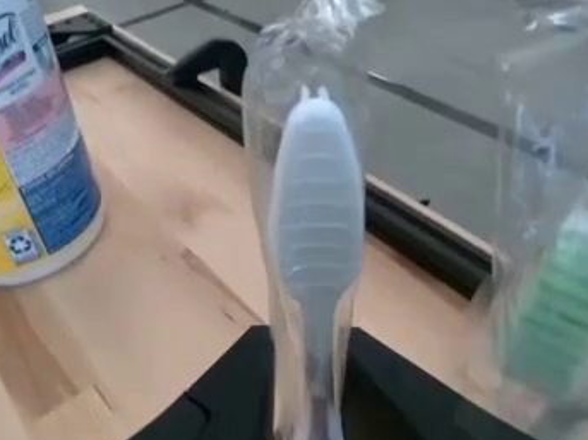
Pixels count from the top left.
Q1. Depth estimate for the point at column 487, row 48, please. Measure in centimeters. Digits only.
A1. 249.1

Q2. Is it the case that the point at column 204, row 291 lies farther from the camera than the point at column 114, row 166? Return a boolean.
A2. False

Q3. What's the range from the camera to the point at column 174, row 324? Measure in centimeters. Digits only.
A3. 30.8

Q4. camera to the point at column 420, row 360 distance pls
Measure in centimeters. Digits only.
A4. 28.6

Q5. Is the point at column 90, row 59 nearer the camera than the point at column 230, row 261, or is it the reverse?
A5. point at column 230, row 261

